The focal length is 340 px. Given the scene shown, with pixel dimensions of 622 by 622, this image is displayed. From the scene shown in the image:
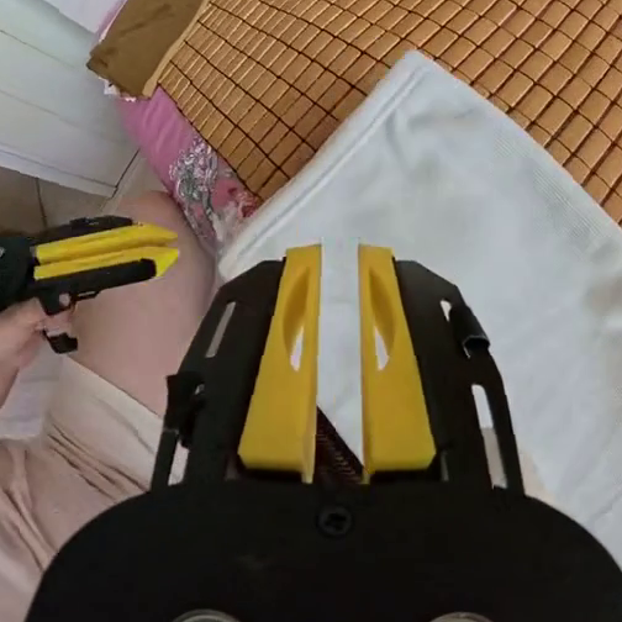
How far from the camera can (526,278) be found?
21.7cm

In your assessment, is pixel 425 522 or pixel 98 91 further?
pixel 98 91

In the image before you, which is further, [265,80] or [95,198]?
[95,198]

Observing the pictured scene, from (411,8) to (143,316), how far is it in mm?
462

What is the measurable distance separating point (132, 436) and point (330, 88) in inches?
16.41

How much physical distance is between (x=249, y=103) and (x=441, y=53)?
8.86 inches

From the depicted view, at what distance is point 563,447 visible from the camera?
8.19 inches

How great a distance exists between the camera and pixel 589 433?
0.655 ft

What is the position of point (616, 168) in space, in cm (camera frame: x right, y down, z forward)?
(26.5, -11.1, 20.3)

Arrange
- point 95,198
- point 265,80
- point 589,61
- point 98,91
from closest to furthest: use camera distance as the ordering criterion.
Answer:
point 589,61 < point 265,80 < point 98,91 < point 95,198

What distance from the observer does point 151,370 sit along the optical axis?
0.358 meters

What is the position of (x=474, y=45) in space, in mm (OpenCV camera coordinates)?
(161, -256, 244)

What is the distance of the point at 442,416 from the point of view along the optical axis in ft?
0.222

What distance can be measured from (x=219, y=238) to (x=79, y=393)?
23.6cm

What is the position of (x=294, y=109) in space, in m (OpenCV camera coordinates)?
(-0.021, -0.215, 0.327)

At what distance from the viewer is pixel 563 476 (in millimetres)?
207

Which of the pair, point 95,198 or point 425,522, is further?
point 95,198

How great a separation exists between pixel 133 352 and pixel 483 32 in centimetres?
50.3

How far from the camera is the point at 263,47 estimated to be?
13.55 inches

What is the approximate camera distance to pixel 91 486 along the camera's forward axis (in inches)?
11.34

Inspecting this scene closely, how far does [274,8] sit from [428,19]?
219 mm

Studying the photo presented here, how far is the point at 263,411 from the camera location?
7.2 centimetres

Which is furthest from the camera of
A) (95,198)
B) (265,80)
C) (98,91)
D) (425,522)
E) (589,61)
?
(95,198)
